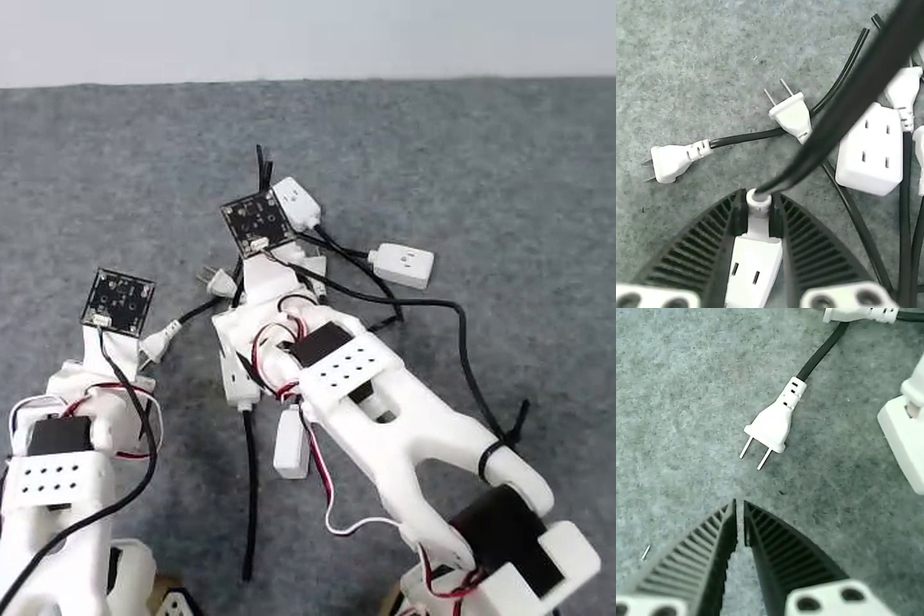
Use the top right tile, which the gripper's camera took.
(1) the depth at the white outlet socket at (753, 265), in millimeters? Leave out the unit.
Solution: 164
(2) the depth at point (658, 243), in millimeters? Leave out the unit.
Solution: 192
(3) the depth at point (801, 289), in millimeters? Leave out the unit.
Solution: 82
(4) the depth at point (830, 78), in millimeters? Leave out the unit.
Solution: 193
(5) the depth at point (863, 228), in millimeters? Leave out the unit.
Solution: 165
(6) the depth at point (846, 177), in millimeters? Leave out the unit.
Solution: 156
